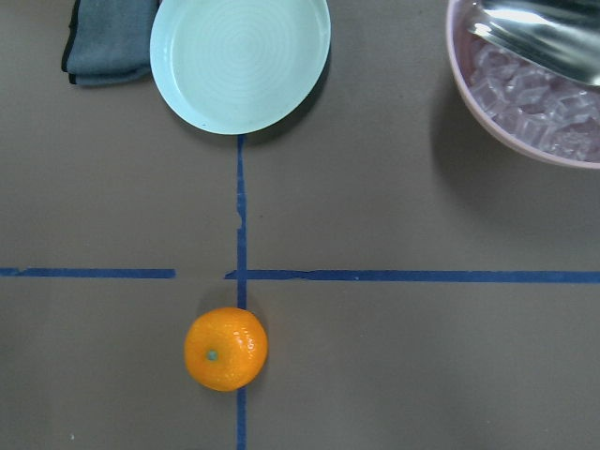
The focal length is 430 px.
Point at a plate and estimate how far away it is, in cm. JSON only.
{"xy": [236, 63], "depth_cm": 44.1}
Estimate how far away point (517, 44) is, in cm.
32.5
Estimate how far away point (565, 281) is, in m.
0.367
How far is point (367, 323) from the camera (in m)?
0.402
